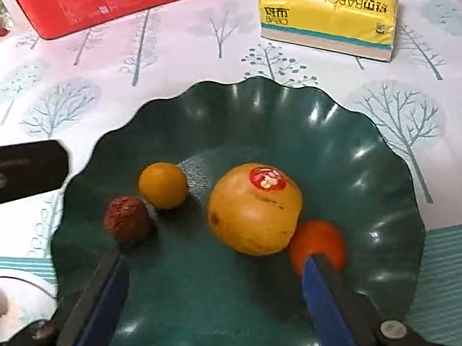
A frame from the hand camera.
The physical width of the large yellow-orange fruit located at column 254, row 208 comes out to 48 millimeters.
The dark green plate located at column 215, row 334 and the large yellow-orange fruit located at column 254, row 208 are 80 millimeters apart.
